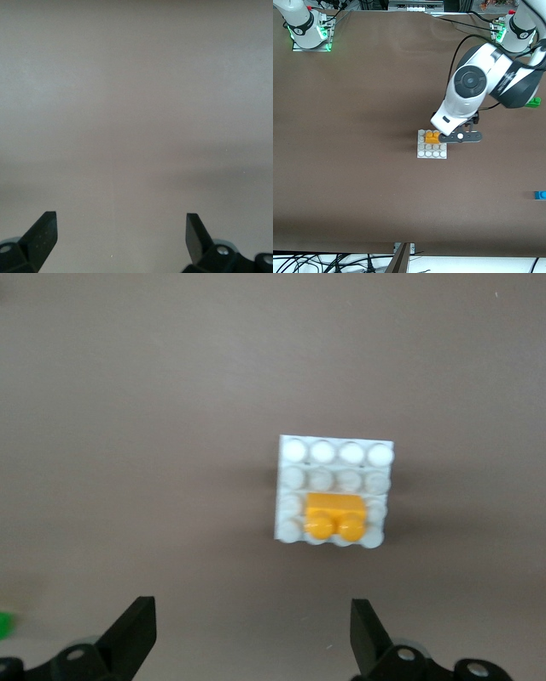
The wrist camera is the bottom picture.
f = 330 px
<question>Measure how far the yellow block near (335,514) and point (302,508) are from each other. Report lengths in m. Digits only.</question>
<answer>0.047</answer>
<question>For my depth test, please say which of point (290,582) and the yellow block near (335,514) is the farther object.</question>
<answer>point (290,582)</answer>
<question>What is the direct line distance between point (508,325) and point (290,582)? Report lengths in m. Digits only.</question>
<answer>0.384</answer>
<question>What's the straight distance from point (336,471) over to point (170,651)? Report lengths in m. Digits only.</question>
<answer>0.335</answer>
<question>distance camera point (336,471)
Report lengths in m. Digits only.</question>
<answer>0.381</answer>
